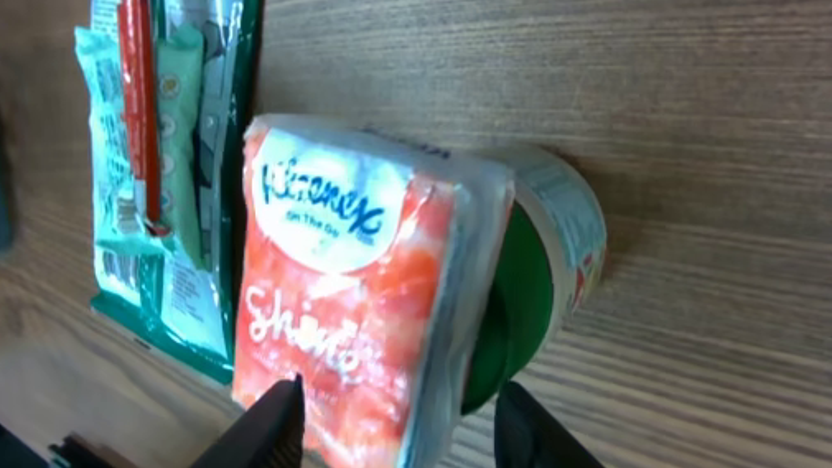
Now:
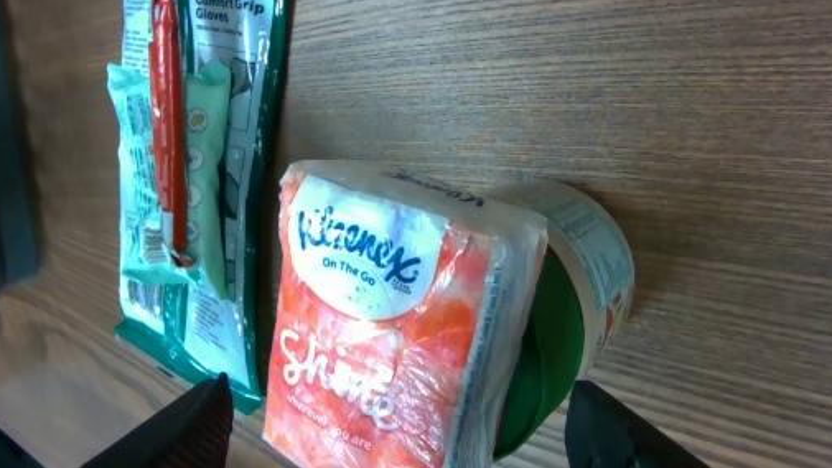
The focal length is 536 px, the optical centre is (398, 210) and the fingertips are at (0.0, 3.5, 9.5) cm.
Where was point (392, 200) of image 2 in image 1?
[357, 151]
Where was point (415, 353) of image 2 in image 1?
[380, 305]
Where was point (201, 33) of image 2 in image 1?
out of view
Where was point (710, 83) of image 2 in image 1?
[684, 44]
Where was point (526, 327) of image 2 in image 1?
[493, 279]
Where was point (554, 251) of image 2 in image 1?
[523, 208]
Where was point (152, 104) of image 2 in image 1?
[122, 69]
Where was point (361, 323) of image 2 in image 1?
[326, 277]
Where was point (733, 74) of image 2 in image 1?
[707, 35]
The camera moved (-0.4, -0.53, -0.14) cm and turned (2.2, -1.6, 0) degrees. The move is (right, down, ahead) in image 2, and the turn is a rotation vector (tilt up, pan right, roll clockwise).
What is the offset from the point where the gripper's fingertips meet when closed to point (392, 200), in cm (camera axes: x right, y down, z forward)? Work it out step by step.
Match in image 1: (357, 151)
Lens distortion: small
Without the rotation = (357, 151) rotated by (-2.2, 1.6, 0) degrees = (372, 172)
Shift in y = 172 − 200 = -28 px
Pixels from centre = 172 − 210 = -38 px
Depth = (focal length × move down − pixels from centre × move ahead) / shift = (536 × (-0.53) − (-38) × (-0.14)) / (-28) = (-284.08 − 5.32) / (-28) = -289.4 / (-28) = 10.3 cm
Right of the camera = (x − centre x) × depth / focal length = (392 − 398) × 10.3 / 536 = -0.1 cm
Down from the camera = (y − centre y) × depth / focal length = (200 − 210) × 10.3 / 536 = -0.2 cm
From the fingertips = (right, down, depth) − fingertips = (-0.1, -0.2, 10.3) − (0.0, 3.5, 9.5) = (-0.1, -3.7, 0.8) cm
If I closed now, would that point be between the fingertips? no
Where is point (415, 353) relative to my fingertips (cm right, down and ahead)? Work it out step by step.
Match in image 1: (380, 305)
Lens distortion: small
Without the rotation = (380, 305) rotated by (-2.2, 1.6, 0) degrees = (395, 326)
Shift in y = 326 − 353 = -27 px
Pixels from centre = 326 − 210 = 116 px
Depth = (focal length × move down − pixels from centre × move ahead) / shift = (536 × (-0.53) − 116 × (-0.14)) / (-27) = (-284.08 − (-16.24)) / (-27) = -267.84 / (-27) = 9.9 cm
Right of the camera = (x − centre x) × depth / focal length = (415 − 398) × 9.9 / 536 = 0.3 cm
Down from the camera = (y − centre y) × depth / focal length = (353 − 210) × 9.9 / 536 = 2.6 cm
From the fingertips = (right, down, depth) − fingertips = (0.3, 2.6, 9.9) − (0.0, 3.5, 9.5) = (0.3, -0.9, 0.4) cm
If I closed now, would that point be between the fingertips? maybe
